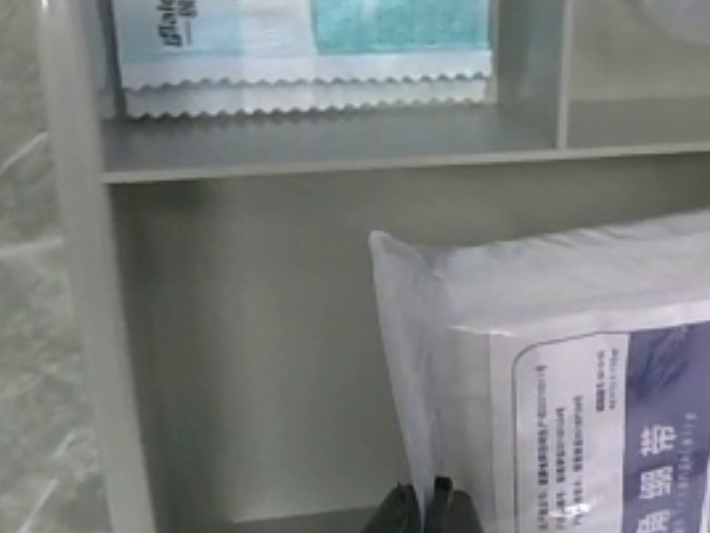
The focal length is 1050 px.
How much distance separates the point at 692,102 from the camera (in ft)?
0.630

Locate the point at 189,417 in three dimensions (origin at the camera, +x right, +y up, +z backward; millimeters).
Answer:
(-31, -29, -200)

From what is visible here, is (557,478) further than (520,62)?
No

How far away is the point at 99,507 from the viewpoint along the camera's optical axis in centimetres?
20.4

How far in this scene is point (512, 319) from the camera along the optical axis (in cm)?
14.4

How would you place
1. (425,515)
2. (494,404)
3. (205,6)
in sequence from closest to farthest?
(425,515)
(494,404)
(205,6)

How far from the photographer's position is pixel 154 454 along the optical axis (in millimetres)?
178

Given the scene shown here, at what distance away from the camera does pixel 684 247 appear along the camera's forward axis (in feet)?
0.490

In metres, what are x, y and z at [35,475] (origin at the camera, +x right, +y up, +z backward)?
(-0.060, -0.040, -0.200)

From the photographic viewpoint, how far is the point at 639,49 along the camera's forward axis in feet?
0.617

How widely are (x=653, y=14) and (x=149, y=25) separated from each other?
87 millimetres

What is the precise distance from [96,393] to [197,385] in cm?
3.9

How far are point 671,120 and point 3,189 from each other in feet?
0.380

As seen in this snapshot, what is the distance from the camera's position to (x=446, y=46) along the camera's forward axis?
6.95 inches

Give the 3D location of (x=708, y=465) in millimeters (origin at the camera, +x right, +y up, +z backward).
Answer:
(56, -31, -157)

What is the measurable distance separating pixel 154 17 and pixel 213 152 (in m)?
0.024

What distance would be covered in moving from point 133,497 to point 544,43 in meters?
0.101

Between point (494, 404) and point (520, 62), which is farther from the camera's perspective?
point (520, 62)

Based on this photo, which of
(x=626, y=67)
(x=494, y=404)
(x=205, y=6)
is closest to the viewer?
(x=494, y=404)

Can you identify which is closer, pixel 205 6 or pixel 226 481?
pixel 205 6

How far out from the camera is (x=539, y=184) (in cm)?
19.4

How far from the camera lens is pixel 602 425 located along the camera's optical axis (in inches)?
5.95

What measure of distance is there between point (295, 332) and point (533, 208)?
50 millimetres
